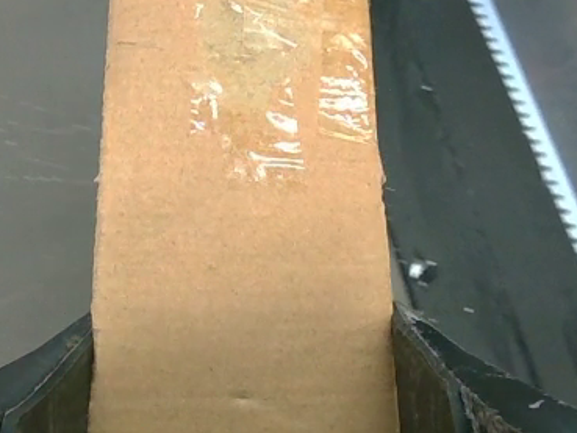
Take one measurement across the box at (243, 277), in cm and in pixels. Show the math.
Actual size: about 6.0 cm
Endpoints: (94, 277), (390, 277)
Size in pixels = 390 - 94 = 296 px
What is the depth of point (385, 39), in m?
0.48
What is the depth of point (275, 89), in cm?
13.6
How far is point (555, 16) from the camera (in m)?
0.46
